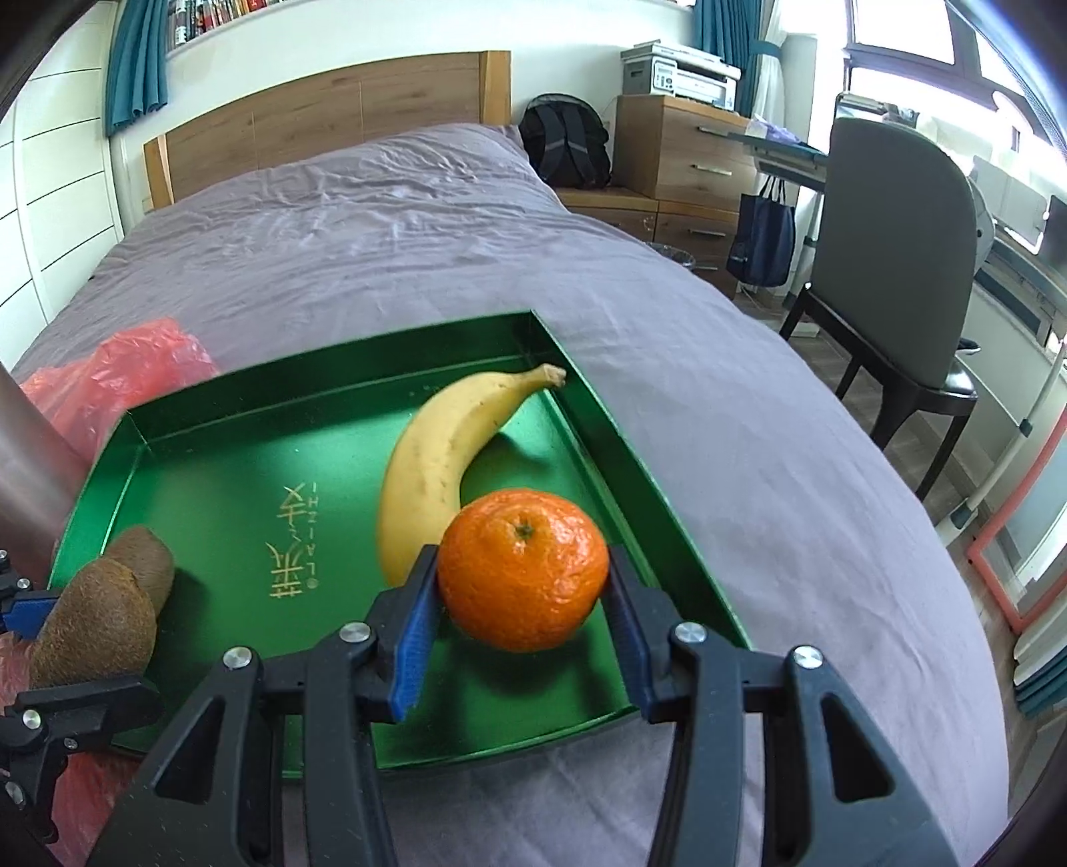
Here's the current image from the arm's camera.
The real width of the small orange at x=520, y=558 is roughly 1.7 in.
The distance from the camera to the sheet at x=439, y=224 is 20.0 in.
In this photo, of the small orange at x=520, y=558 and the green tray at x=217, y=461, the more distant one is the green tray.
